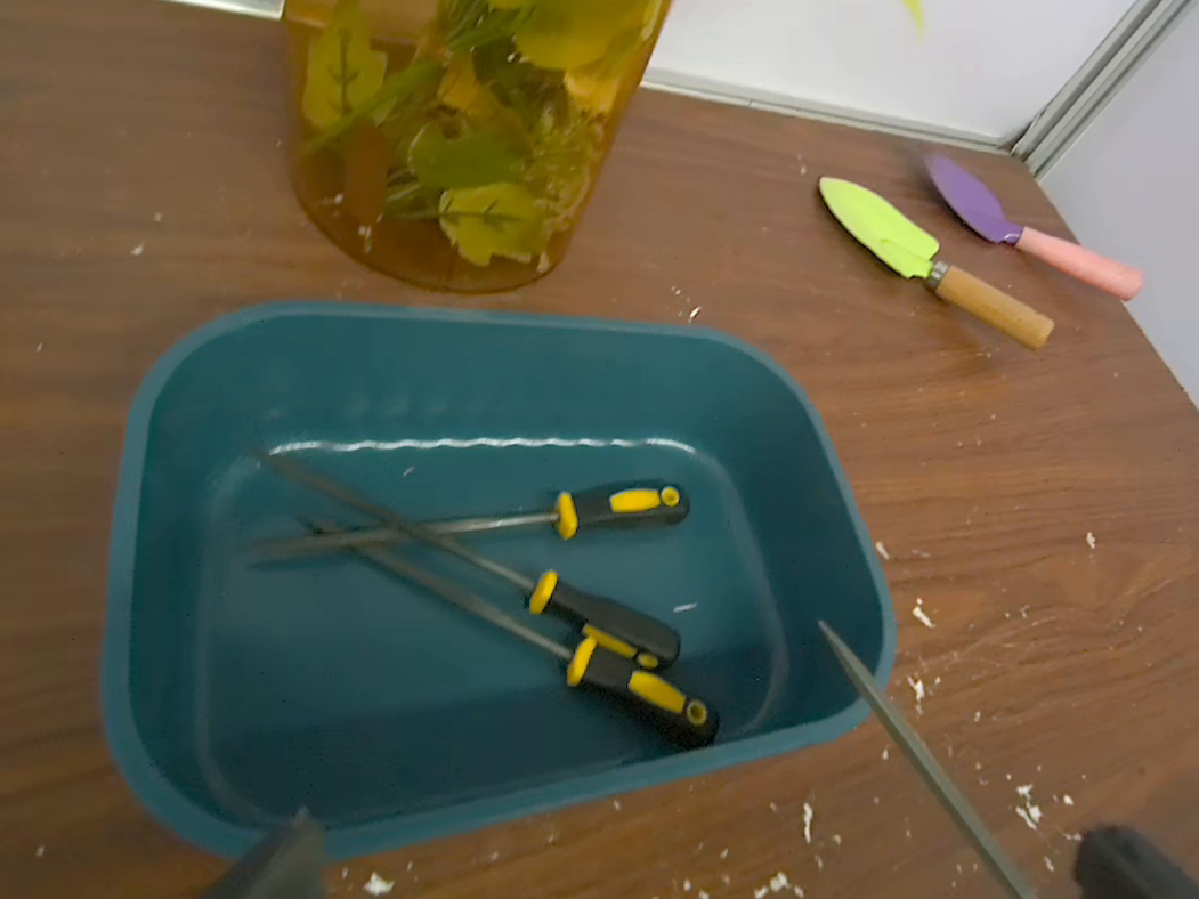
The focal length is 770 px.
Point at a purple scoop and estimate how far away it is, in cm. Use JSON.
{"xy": [966, 192], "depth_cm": 65.1}
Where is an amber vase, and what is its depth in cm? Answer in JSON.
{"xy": [472, 45], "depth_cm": 29.6}
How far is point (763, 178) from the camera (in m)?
0.55
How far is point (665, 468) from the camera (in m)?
0.36
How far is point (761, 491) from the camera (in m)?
0.36
